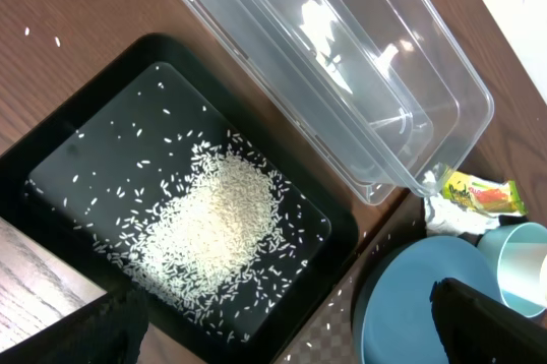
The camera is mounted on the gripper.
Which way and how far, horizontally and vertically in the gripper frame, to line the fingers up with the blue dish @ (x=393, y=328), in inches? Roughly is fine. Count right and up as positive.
(5, -10)
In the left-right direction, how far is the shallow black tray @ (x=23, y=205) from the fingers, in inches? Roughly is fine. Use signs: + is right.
-8
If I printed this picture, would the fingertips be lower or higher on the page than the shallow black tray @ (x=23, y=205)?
Lower
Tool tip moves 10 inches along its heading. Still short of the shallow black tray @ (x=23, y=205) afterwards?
No
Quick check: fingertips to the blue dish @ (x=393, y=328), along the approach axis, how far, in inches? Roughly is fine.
8
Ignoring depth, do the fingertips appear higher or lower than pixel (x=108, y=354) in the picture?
Higher
